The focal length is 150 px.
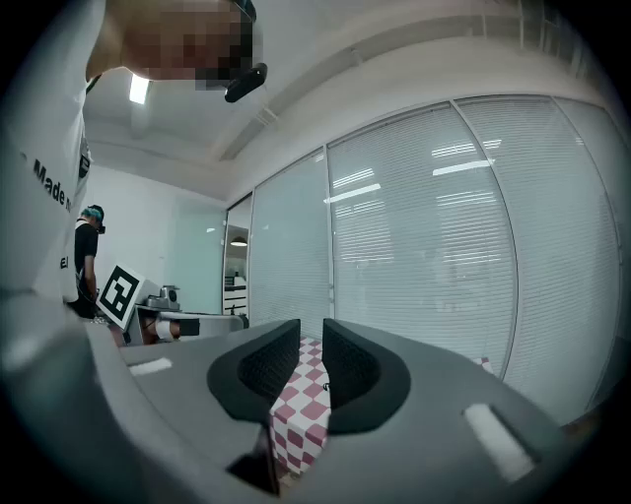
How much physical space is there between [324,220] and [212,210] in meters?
2.396

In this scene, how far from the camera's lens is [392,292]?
32.62 inches

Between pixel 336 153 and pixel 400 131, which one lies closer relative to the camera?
pixel 400 131

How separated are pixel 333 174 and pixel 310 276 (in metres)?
0.870

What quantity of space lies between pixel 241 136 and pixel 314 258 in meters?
2.685

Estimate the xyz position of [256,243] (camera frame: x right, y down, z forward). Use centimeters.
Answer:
(-72.1, -7.7, 173.6)

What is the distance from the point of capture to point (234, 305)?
2523mm

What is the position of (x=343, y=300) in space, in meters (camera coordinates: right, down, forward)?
(0.192, 0.359, 1.008)

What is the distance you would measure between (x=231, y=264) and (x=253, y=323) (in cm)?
135.5

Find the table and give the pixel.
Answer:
[306, 404]

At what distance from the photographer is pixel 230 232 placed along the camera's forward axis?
253.7 centimetres

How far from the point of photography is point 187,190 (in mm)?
2084

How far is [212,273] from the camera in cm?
234.0

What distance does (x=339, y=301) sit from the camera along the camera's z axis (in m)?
1.022

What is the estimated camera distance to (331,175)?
1176 millimetres

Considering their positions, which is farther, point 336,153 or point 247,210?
point 247,210

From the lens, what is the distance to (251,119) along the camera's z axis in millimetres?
1866

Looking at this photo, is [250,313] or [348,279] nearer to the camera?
[348,279]
